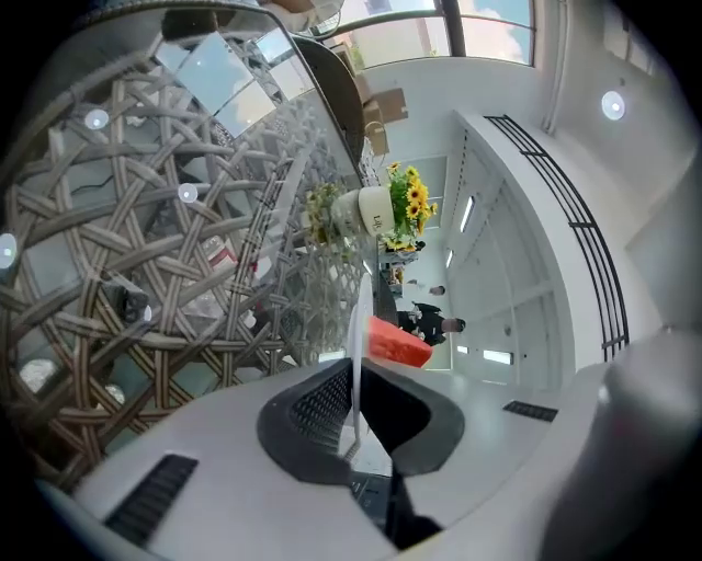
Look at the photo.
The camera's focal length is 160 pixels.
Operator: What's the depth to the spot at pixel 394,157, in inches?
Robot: It's about 137.1 in away.
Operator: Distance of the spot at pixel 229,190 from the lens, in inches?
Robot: Somewhere near 3.9 in.
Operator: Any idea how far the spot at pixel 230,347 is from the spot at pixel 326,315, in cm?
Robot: Around 13.4 cm, point to point.
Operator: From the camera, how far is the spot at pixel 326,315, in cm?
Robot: About 21.7 cm.
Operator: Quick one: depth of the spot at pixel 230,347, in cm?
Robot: The depth is 9.2 cm.
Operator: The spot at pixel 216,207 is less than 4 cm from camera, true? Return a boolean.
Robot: False
